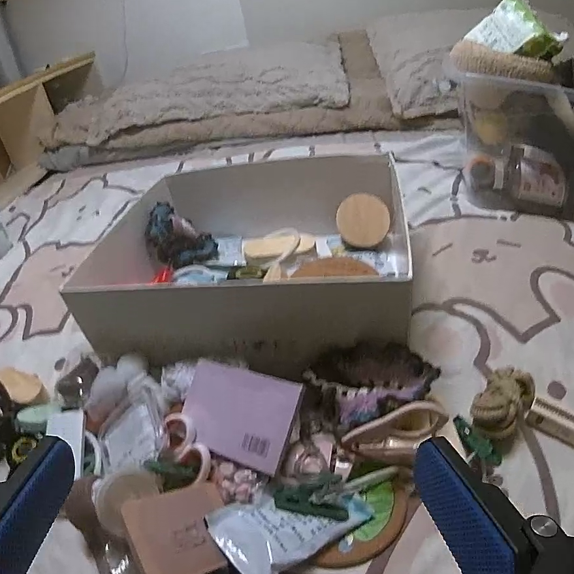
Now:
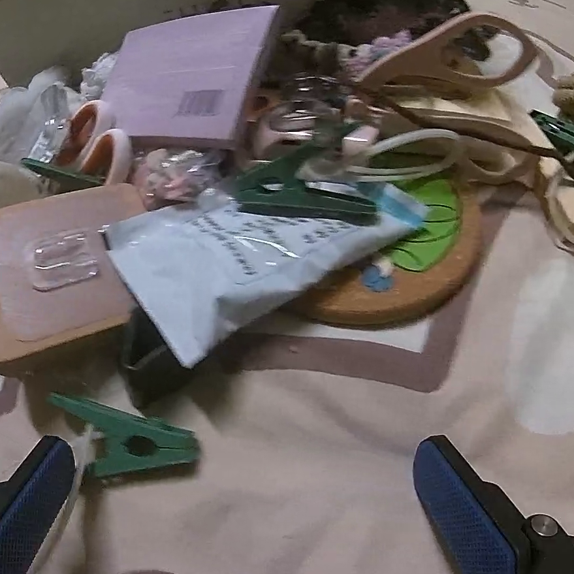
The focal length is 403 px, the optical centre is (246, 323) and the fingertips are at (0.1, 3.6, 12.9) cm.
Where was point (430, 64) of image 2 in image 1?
[385, 430]
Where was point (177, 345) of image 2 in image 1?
out of view
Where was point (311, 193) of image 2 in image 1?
[314, 507]
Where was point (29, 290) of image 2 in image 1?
[167, 550]
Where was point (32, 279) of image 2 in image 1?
[168, 544]
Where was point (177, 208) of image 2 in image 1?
[242, 503]
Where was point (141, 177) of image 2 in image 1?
[218, 477]
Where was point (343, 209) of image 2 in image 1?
[330, 515]
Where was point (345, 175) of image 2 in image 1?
[333, 492]
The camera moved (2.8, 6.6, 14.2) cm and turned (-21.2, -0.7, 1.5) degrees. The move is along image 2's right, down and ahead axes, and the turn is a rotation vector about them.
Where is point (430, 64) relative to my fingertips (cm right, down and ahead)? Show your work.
Same point in image 1: (385, 430)
Lens distortion: too large to triangulate
Depth by eye ≈ 11.1 cm
Right of the camera ≈ 6.6 cm
Down from the camera ≈ -9.2 cm
Offset = (right, down, depth) - fingertips = (6.6, -9.2, 11.1) - (0.1, 3.6, 12.9) = (6.5, -12.8, -1.8) cm
Between the fingers? no
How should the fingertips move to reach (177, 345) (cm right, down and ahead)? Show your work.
Same point in image 1: out of view, so can't triangulate
Depth by eye ≈ 11.1 cm
Right of the camera = (x - centre x) * depth / focal length = (177 - 246) * 11.1 / 403 = -1.9 cm
Down from the camera = (y - centre y) * depth / focal length = (345 - 323) * 11.1 / 403 = 0.6 cm
Offset = (right, down, depth) - fingertips = (-1.9, 0.6, 11.1) - (0.1, 3.6, 12.9) = (-2.0, -3.0, -1.8) cm
Between the fingers? no
